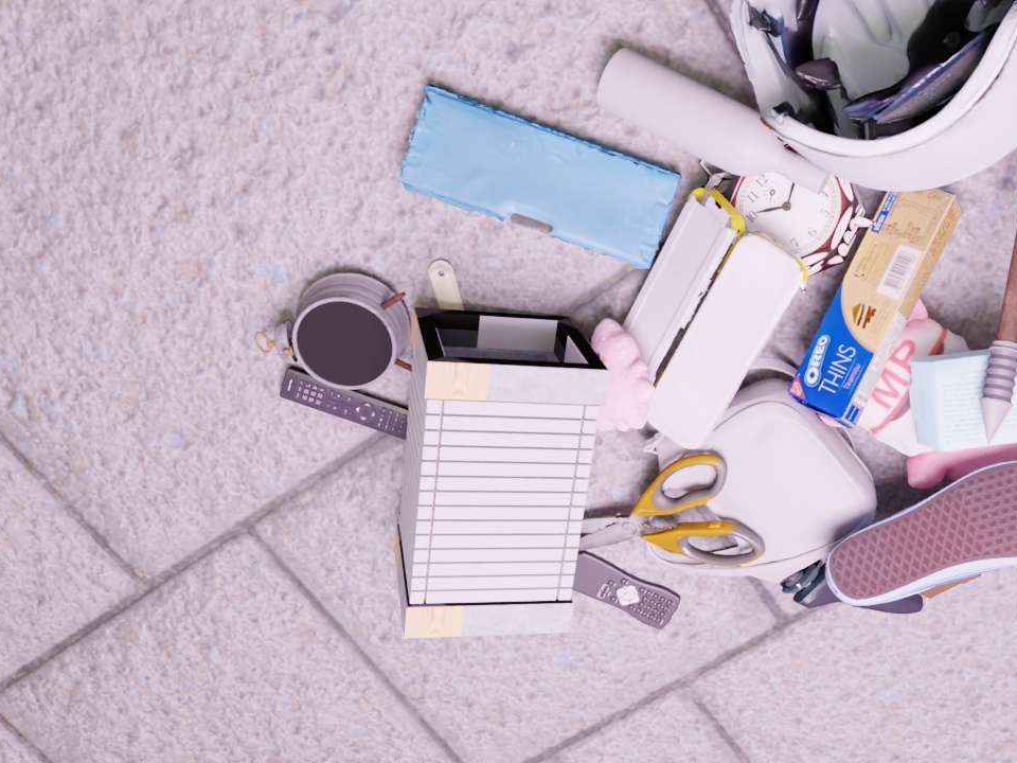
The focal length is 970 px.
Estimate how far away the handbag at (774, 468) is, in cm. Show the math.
Endpoints: (650, 484), (874, 482)
Physical size ≈ 21.3 cm
Size in pixels = sqrt((874 - 650)^2 + (484 - 482)^2) = 224 px
Depth = focal length * physical size / size in pixels = 970 * 21.3 / 224 = 92.2 cm
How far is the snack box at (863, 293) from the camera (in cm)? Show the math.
Endpoints: (933, 189), (821, 415)
Physical size ≈ 21.1 cm
Size in pixels = sqrt((933 - 821)^2 + (415 - 189)^2) = 252 px
Depth = focal length * physical size / size in pixels = 970 * 21.1 / 252 = 81.2 cm
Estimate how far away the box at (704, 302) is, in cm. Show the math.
Endpoints: (764, 236), (648, 424)
Physical size ≈ 18.7 cm
Size in pixels = sqrt((764 - 648)^2 + (424 - 236)^2) = 221 px
Depth = focal length * physical size / size in pixels = 970 * 18.7 / 221 = 82.1 cm
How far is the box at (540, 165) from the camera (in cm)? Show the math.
Endpoints: (409, 136), (665, 226)
Physical size ≈ 23.2 cm
Size in pixels = sqrt((665 - 409)^2 + (226 - 136)^2) = 271 px
Depth = focal length * physical size / size in pixels = 970 * 23.2 / 271 = 83.0 cm
